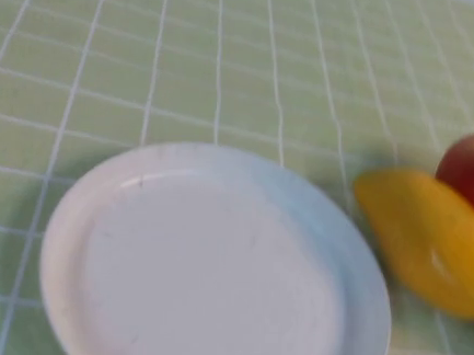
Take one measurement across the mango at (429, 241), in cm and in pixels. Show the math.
Physical span ≈ 6.4 cm
Edge pixels: (395, 276), (467, 203)
Apparent span = sqrt((467 - 395)^2 + (276 - 203)^2) = 103 px
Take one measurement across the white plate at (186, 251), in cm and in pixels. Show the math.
Physical span ≈ 18.6 cm
Edge pixels: (42, 252), (370, 252)
Apparent span = 370 - 42 = 328 px
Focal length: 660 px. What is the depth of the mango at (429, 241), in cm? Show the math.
Depth = focal length * physical span / apparent span = 660 * 6.4 / 103 = 41.0 cm
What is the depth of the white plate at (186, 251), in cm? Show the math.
Depth = focal length * physical span / apparent span = 660 * 18.6 / 328 = 37.4 cm
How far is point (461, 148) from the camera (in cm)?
45.7
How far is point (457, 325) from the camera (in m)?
0.413
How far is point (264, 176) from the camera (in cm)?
42.3
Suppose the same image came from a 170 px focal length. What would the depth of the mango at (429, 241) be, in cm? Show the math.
Depth = focal length * physical span / apparent span = 170 * 6.4 / 103 = 10.6 cm
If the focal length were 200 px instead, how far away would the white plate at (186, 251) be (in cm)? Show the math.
Depth = focal length * physical span / apparent span = 200 * 18.6 / 328 = 11.3 cm
